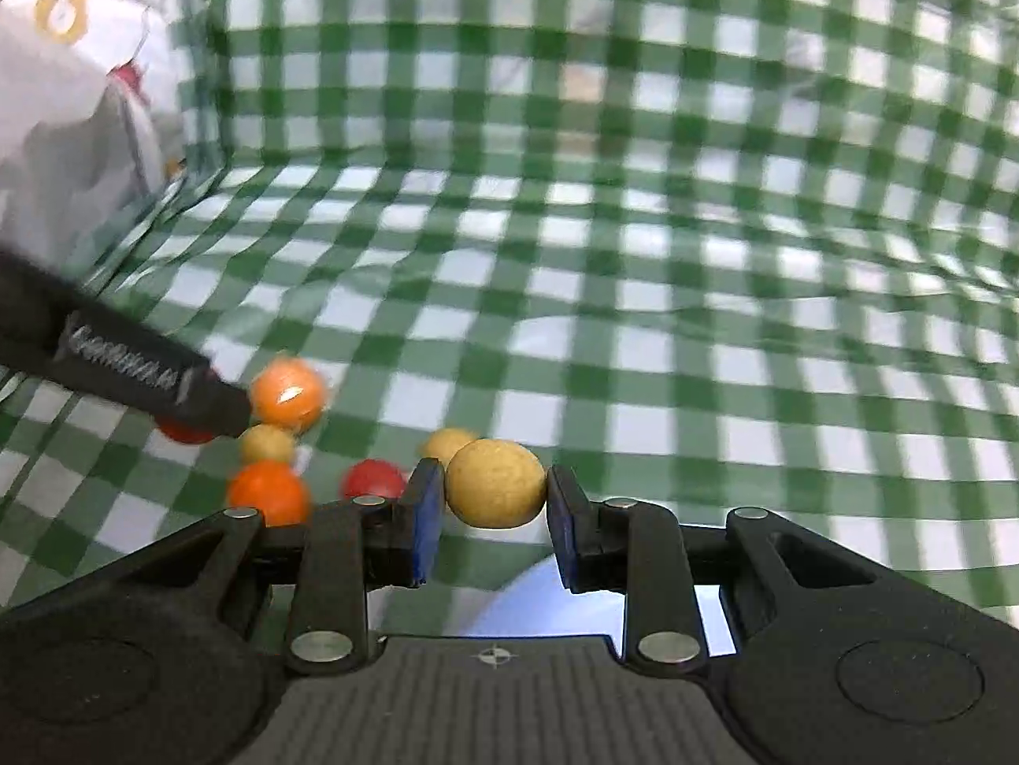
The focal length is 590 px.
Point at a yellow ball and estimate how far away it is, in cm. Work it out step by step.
Position in the image: (494, 483)
Opposite edges: (495, 440), (495, 528)
Apparent size = 528 − 440 = 88 px
Physical size ≈ 2.1 cm
Distance from the camera = focal length × physical size ÷ apparent size = 590 × 2.1 ÷ 88 = 14.1 cm
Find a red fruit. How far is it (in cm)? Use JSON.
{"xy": [372, 476], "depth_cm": 26.2}
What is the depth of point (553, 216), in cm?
44.6
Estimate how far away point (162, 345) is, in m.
0.107
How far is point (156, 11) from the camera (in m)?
0.426
